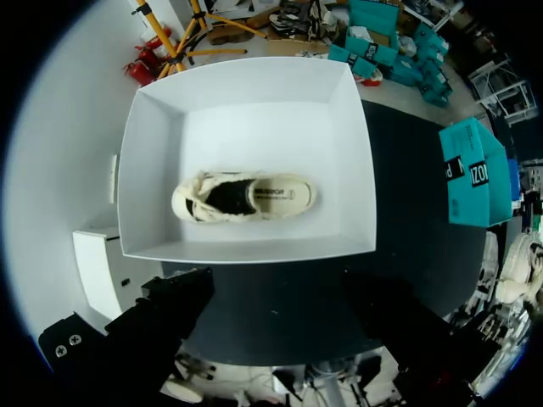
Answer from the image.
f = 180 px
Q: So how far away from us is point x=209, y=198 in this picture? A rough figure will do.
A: 0.28 m
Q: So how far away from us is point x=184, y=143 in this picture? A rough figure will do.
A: 0.34 m
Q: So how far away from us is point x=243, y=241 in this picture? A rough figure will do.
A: 0.34 m
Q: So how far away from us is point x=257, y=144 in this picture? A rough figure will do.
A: 0.34 m
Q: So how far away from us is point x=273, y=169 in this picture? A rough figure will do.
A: 0.34 m
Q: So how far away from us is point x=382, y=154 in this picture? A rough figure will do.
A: 0.35 m
